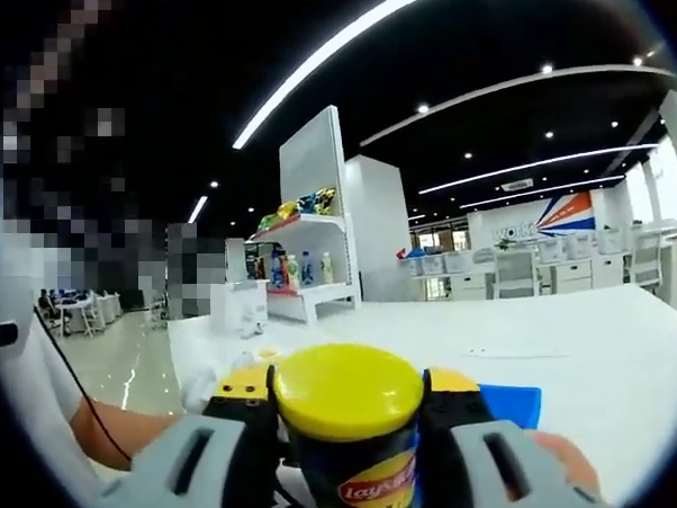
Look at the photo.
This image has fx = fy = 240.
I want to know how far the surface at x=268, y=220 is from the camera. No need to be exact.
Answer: Around 1.55 meters.
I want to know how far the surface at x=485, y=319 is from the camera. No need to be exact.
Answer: Around 0.71 meters.
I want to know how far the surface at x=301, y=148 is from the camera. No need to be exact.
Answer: Around 1.62 meters.
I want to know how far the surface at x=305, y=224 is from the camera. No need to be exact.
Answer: Around 1.24 meters.
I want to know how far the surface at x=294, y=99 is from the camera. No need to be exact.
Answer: Around 2.29 meters.
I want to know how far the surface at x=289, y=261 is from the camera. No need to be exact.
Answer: Around 1.21 meters.
